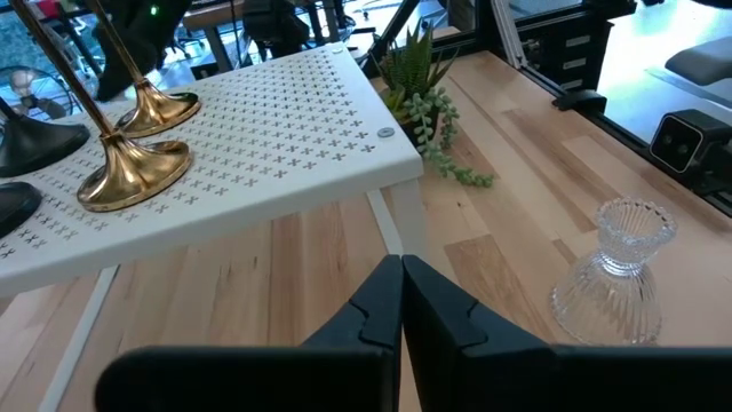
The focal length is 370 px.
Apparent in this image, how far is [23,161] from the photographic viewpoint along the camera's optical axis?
0.901ft

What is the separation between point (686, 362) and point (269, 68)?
1.232 feet

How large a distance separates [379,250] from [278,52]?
45.2 centimetres

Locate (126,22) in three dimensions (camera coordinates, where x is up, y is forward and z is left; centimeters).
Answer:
(23.2, 45.2, 29.8)

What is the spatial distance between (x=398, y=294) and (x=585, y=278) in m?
0.26

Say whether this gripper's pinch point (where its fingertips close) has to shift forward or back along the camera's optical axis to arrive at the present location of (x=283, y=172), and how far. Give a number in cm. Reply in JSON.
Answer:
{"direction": "forward", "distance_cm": 9.3}

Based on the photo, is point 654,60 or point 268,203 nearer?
point 268,203

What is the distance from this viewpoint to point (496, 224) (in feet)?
1.18

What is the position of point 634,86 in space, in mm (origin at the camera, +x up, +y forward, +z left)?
(716, 2110, -1530)

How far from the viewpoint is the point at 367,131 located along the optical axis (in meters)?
0.22

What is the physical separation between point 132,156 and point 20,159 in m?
0.13

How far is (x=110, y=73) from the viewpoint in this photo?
436 mm

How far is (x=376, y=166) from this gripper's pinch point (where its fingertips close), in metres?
0.09

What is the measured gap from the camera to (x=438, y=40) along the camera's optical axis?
0.73 m

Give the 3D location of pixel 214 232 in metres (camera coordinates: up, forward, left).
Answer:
(-0.011, 0.190, 0.079)

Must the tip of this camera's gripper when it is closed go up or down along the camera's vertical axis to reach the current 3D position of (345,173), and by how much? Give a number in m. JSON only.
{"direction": "up", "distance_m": 0.038}

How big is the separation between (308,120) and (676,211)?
332 mm

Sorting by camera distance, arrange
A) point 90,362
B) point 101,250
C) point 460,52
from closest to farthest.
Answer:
1. point 101,250
2. point 90,362
3. point 460,52

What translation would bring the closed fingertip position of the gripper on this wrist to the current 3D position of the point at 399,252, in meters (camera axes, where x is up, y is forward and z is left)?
(-0.021, 0.247, -0.020)

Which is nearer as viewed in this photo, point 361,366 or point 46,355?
point 361,366

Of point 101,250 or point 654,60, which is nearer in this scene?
point 101,250

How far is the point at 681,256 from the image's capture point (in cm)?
29.4

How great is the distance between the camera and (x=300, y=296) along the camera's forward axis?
13.40 inches

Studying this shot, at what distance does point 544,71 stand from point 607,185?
462 mm

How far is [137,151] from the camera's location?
220 millimetres

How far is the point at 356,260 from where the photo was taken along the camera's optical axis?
1.183ft

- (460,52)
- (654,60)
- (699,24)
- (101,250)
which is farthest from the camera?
(699,24)
